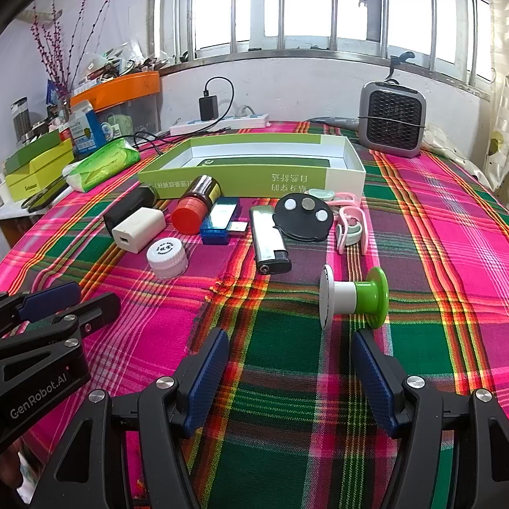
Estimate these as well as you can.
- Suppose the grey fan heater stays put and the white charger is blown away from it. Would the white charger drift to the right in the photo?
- no
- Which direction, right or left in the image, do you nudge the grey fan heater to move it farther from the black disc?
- right
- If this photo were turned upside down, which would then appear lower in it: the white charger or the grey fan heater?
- the grey fan heater
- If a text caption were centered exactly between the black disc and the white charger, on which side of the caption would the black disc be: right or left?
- right
